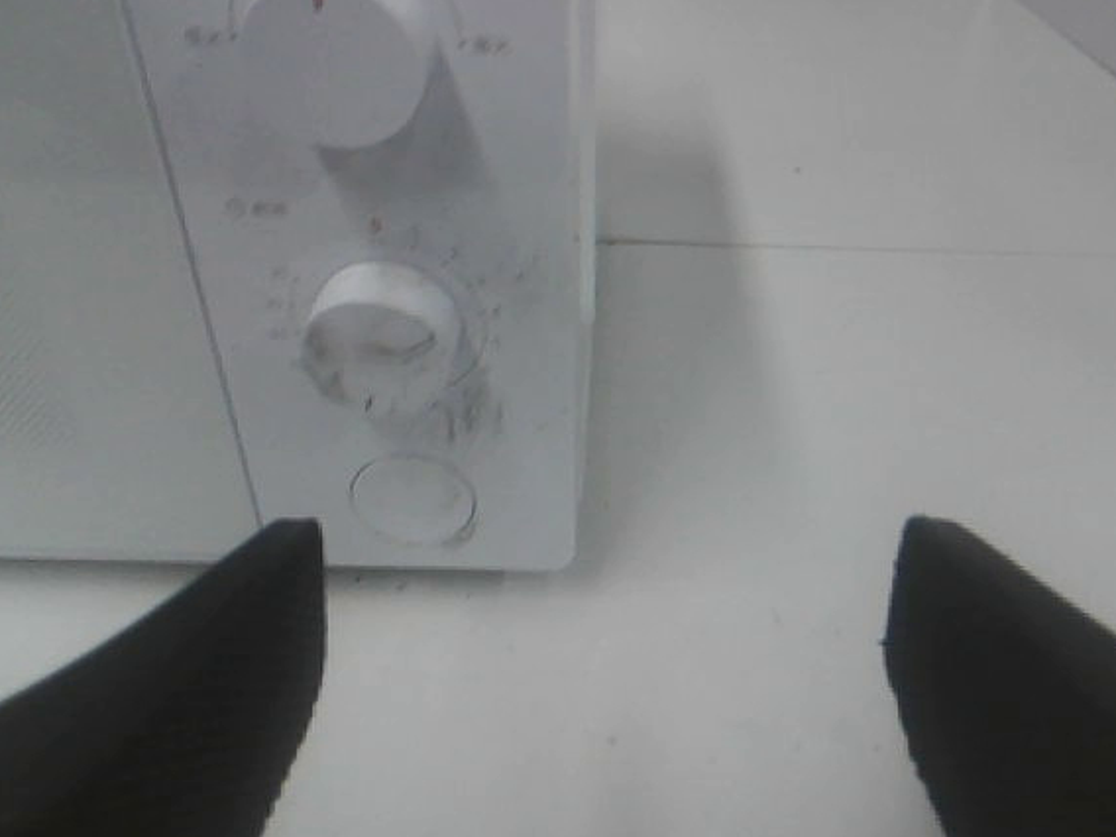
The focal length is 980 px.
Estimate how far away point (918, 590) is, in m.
0.112
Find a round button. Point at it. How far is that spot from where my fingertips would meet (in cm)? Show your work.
Where the fingertips would meet: pixel (612, 589), depth ≈ 12.0 cm
Round button: pixel (417, 500), depth ≈ 28.5 cm
Forward = object depth - fingertip depth = 28.5 - 12.0 = 16.5 cm
Right of the fingertips ≈ -5.6 cm
Down from the fingertips ≈ 1.7 cm
Total distance = √(forward² + right² + down²) = √(16.5² + (-5.6)² + 1.7²) = 17.5 cm
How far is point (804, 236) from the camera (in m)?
0.532
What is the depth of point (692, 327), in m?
0.454
